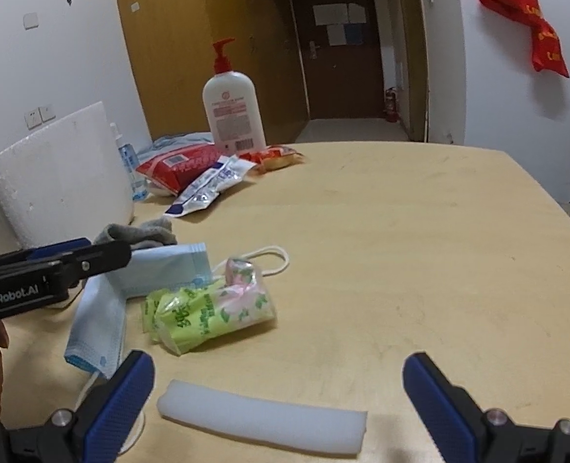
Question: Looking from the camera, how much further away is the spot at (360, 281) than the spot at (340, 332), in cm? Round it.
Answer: 3 cm

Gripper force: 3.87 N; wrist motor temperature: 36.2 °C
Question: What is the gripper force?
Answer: The gripper force is 3.87 N.

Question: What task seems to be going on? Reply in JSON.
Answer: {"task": "handling or sorting items on a table"}

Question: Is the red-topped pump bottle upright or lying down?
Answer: Upright

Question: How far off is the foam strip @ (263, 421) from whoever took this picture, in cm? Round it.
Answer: 12 cm

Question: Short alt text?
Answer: Robot gripper over a cluttered table

